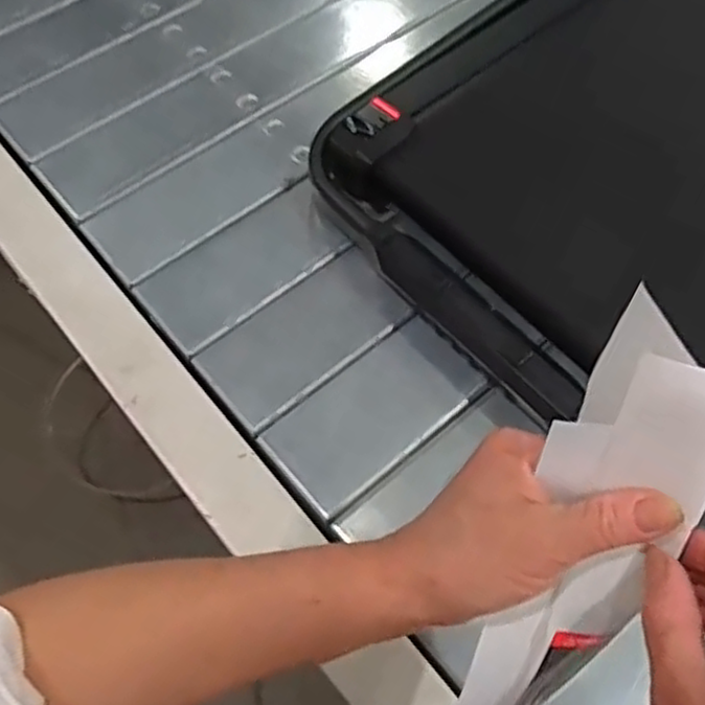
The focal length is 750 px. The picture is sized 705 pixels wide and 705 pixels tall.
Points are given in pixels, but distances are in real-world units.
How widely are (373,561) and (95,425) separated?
4.112ft

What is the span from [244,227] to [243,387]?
0.186m

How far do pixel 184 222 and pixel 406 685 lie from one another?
20.30 inches

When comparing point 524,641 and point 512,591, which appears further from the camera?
point 524,641

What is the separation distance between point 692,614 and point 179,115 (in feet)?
2.521

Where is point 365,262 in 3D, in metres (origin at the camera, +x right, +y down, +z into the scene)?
(0.013, -0.090, 0.745)

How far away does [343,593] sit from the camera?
0.300 m

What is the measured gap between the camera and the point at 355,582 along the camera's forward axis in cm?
30.0

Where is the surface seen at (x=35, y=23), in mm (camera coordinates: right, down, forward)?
(-386, -401, 929)

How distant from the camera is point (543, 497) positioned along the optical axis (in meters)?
0.289

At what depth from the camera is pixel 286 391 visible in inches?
27.04

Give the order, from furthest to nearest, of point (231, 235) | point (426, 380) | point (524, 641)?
point (231, 235), point (426, 380), point (524, 641)

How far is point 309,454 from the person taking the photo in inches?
26.27

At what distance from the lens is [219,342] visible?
69.6 centimetres

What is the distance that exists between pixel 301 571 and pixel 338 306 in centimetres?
42.6

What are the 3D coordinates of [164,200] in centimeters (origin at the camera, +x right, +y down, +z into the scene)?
(-19.9, -16.3, 80.9)

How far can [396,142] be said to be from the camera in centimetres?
72.0

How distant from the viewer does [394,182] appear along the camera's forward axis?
71.7cm

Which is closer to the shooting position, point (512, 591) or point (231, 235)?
point (512, 591)

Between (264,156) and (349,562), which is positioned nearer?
(349,562)

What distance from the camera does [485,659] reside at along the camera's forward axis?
12.82 inches

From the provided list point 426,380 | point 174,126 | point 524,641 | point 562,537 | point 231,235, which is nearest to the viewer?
point 562,537

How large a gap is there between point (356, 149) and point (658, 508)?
518mm
